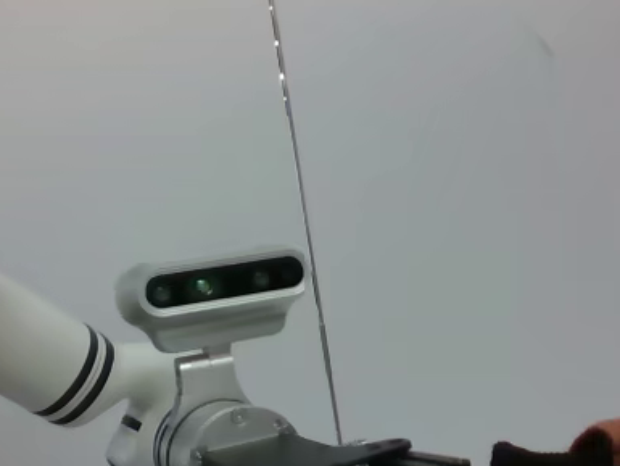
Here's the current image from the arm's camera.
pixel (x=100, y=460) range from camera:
809 mm
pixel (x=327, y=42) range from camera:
867 mm
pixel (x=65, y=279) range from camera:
820 mm
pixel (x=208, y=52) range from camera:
851 mm
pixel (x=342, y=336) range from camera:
854 mm
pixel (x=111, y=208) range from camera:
829 mm
